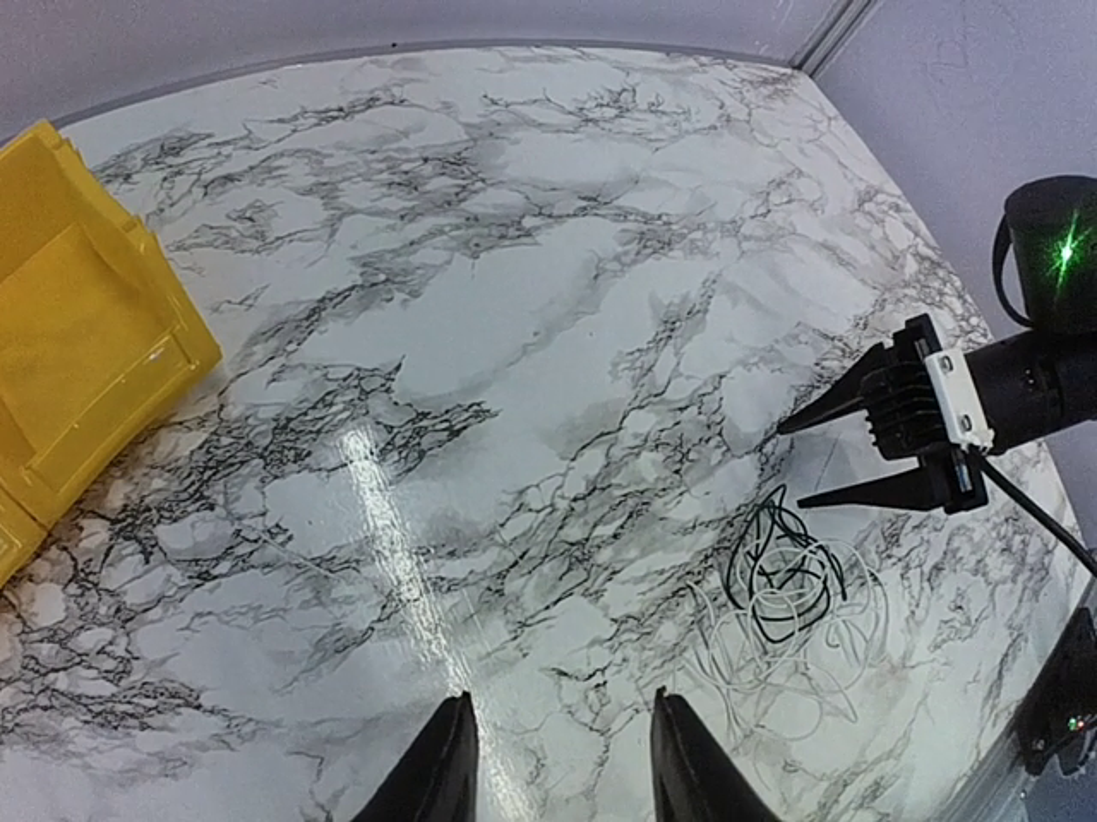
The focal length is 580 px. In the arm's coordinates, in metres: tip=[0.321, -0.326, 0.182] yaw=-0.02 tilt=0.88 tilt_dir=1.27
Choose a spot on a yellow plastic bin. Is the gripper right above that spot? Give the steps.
Yellow plastic bin: pixel (105, 338)
Where the gripper would land: (445, 679)
Offset right in the picture ≈ -0.203 m
Offset up in the picture ≈ 0.152 m
Picture right, in the arm's axes = (cos(yaw), sin(yaw)) = (cos(-0.02), sin(-0.02)) = (1.000, -0.020)
Picture up, in the arm's axes = (-sin(yaw), cos(yaw)) = (0.020, 1.000)
Move = offset right * picture right + offset up * picture up = -0.203 * (1.000, -0.020) + 0.152 * (0.020, 1.000) = (-0.200, 0.156) m
Goal = tip + move = (0.321, -0.326) + (-0.200, 0.156) = (0.121, -0.170) m
Distance to move = sqrt((-0.200)^2 + 0.156^2) = 0.254 m
Lined up (within 0.02 m)? 0.254 >= 0.02, so no
